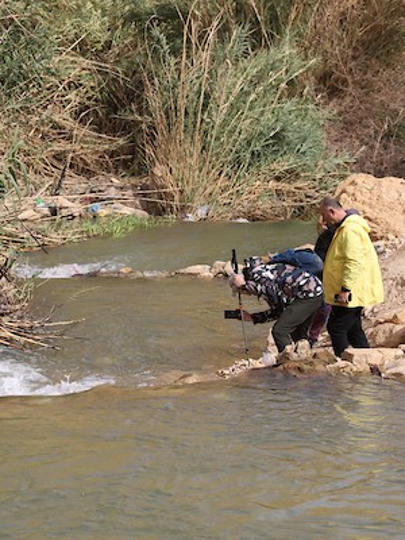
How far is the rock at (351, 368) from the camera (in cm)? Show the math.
Opposite edges: (325, 366), (371, 369)
True span ≈ 31.2 cm
Span in pixels = √((371 - 325)² + (369 - 366)²) = 46 px
Focal length ≈ 1790 px
Distance from the camera = focal length × true span / span in pixels = 1790 × 31.2 / 46 = 1214.1 cm
